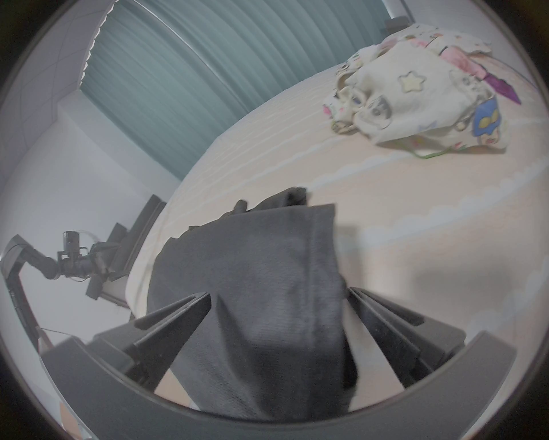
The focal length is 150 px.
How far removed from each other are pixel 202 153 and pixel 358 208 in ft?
7.107

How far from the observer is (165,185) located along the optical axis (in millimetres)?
1944

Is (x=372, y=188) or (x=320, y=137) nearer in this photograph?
(x=372, y=188)

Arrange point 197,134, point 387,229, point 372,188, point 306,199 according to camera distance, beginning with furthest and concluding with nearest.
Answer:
1. point 197,134
2. point 306,199
3. point 372,188
4. point 387,229

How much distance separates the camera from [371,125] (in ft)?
0.391

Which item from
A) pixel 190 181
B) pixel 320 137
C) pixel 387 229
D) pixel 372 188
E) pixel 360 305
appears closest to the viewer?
pixel 360 305

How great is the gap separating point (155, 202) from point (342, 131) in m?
2.467

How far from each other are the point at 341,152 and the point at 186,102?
6.303ft

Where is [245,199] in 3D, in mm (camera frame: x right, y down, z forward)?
(-46, -33, 229)

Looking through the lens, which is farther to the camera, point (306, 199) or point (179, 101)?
point (179, 101)

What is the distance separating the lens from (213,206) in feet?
0.959

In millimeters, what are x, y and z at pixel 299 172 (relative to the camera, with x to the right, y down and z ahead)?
(33, -61, 186)

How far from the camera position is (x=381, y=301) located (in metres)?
0.063

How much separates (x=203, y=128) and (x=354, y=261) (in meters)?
1.995

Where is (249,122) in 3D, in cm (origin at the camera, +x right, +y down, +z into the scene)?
(-12.7, -49.4, 66.5)

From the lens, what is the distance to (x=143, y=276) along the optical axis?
375mm

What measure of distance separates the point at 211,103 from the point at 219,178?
4.943 ft

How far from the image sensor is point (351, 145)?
159 millimetres

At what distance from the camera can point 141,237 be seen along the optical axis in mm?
1558

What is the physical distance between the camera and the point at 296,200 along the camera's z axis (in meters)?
0.145

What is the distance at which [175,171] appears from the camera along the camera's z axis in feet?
6.705

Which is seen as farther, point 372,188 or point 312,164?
point 312,164

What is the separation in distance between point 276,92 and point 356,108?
1461 millimetres
